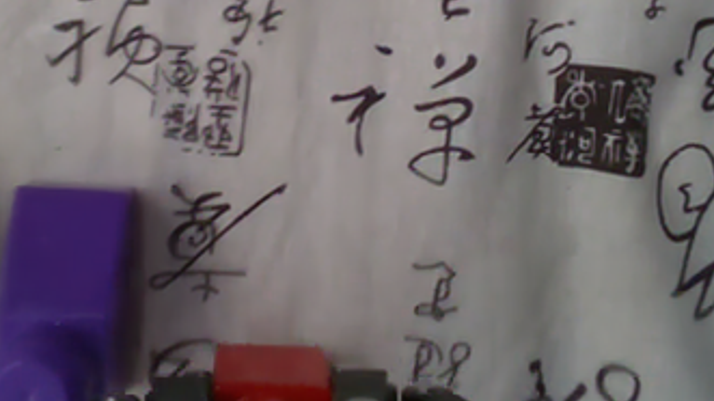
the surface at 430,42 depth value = 11.1 inches
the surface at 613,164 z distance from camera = 11.4 inches
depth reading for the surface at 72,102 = 10.9 inches
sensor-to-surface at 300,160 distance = 11.2 inches
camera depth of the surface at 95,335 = 9.8 inches
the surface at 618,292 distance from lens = 11.6 inches
